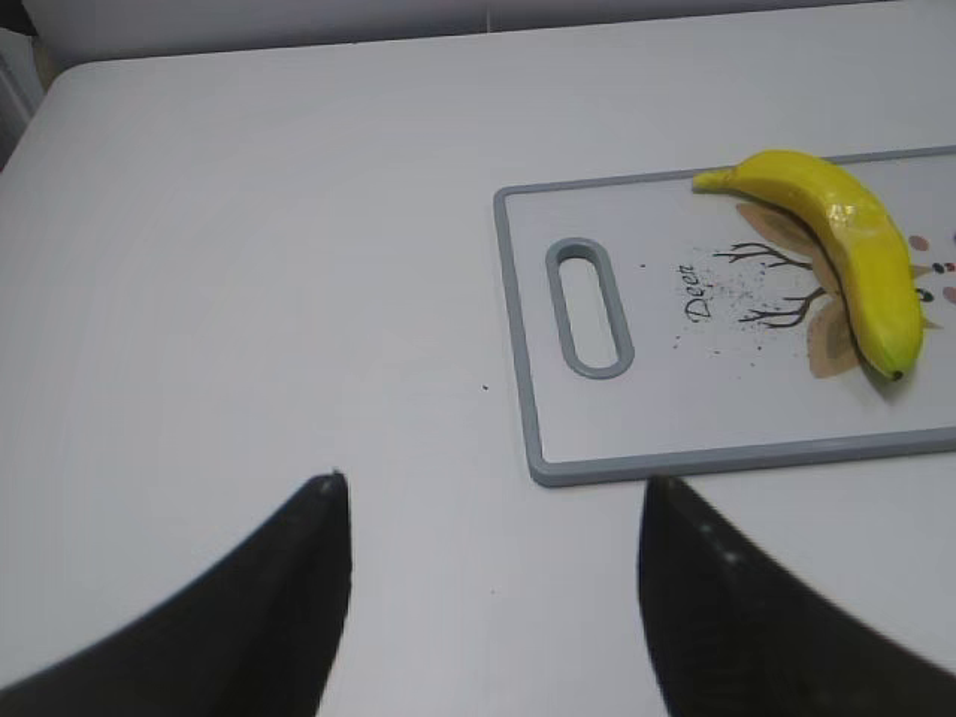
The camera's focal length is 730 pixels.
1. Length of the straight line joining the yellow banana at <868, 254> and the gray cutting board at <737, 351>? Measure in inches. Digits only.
3.6
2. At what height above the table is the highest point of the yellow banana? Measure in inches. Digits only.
1.4
